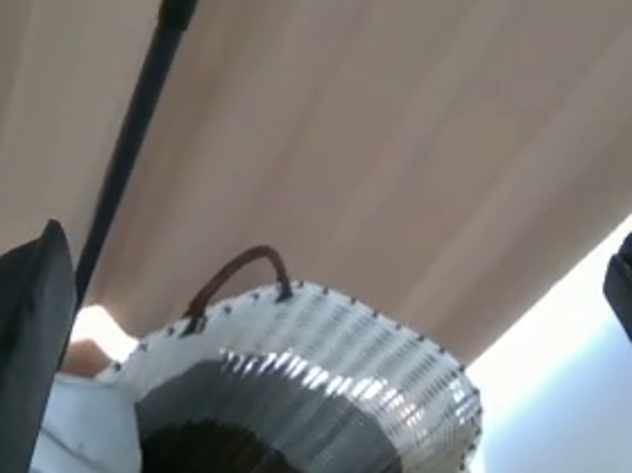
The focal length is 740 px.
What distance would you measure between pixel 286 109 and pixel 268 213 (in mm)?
210

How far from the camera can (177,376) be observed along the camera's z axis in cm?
88.1

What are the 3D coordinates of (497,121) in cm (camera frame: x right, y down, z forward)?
(26.3, -16.7, 110.5)

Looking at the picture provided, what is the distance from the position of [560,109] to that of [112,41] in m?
0.634

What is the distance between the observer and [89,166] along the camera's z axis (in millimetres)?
1059

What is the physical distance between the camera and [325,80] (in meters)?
1.008

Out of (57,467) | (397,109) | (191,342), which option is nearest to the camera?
(57,467)

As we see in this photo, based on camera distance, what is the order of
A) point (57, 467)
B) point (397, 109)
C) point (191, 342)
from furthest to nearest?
point (397, 109) → point (191, 342) → point (57, 467)

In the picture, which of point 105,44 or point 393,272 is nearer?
point 105,44

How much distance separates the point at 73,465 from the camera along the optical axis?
1.946 feet

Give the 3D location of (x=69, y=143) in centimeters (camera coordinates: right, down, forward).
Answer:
(-34.1, -12.7, 102.3)

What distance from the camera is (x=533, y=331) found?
4.104 ft

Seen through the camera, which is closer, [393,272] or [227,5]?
[227,5]

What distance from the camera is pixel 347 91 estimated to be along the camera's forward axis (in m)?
1.026

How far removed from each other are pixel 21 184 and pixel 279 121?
0.384 meters

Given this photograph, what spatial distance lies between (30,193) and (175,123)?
249 mm

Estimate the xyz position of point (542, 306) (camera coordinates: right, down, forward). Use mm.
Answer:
(378, 119, 1247)

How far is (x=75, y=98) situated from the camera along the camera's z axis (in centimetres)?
96.6

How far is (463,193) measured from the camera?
1.216m

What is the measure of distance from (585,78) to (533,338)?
434mm

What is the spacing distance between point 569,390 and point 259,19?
0.726 meters

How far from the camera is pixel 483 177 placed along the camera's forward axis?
1.194 metres

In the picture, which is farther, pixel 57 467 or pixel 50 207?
pixel 50 207
